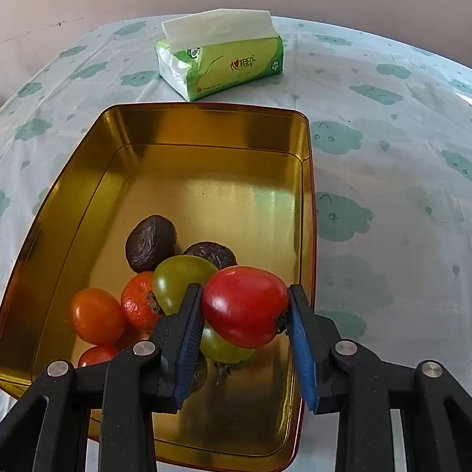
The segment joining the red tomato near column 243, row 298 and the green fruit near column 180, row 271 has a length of 4.7cm.
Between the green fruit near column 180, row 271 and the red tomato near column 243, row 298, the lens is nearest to the red tomato.
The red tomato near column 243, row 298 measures 2.9cm across.
